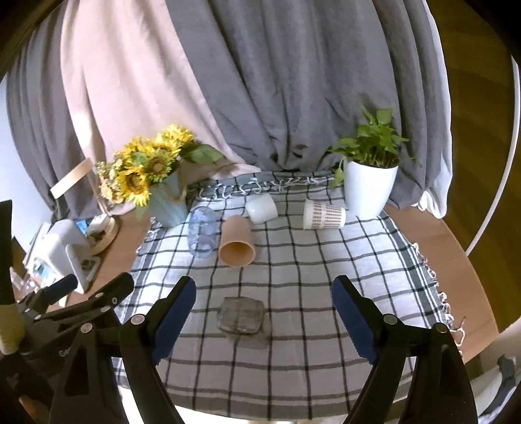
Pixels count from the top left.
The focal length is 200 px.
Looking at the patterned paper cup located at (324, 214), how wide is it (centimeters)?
Around 5.9 centimeters, I'd say.
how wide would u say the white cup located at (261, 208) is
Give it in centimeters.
7.0 centimeters wide.
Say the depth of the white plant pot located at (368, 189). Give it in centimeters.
Estimated at 40.7 centimeters.
